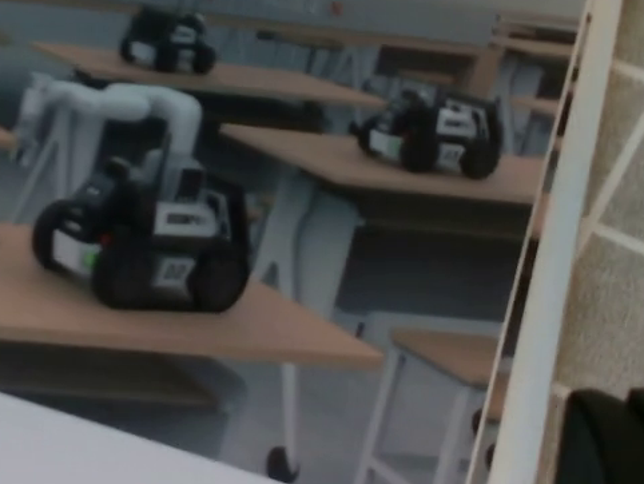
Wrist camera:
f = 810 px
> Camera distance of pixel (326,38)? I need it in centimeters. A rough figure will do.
22
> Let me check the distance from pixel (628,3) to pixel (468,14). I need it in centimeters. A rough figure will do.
4
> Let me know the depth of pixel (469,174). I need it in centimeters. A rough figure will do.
21
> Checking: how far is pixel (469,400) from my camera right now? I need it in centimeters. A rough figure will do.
20
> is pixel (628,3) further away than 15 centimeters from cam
yes
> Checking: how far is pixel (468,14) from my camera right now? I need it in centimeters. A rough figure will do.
22
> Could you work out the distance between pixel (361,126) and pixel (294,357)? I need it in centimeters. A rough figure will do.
6
